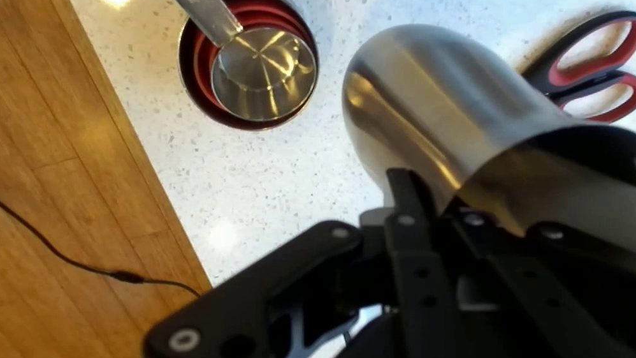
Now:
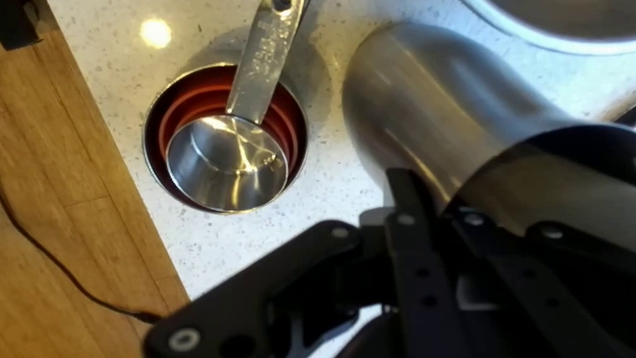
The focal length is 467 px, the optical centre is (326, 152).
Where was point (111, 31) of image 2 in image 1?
out of view
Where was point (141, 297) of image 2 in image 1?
[117, 257]
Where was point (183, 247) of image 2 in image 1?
[173, 171]
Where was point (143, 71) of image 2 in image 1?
[130, 4]
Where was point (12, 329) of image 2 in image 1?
out of view
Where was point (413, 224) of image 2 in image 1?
on the gripper
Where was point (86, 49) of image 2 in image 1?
out of view
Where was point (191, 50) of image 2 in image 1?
out of view
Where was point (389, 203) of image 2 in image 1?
on the gripper
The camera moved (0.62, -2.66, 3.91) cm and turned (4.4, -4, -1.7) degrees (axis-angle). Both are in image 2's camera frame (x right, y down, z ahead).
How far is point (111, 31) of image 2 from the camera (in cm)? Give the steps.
Match in image 1: out of view, so can't triangulate
Estimated depth ~ 25.9 cm
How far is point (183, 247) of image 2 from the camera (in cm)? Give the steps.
Match in image 1: (173, 171)
Lens distortion: small
With the camera's turn undone = (173, 171) rotated by (-4.4, 4, 1.7) degrees = (207, 202)
Disparity in y = 202 - 247 = -45 px
Pixels from centre = 202 - 152 = 50 px
Depth = (focal length * move down - pixels from centre * move ahead) / disparity = (467 * (-2.66) - 50 * 3.91) / (-45) = (-1242.22 - 195.5) / (-45) = -1437.72 / (-45) = 31.9 cm
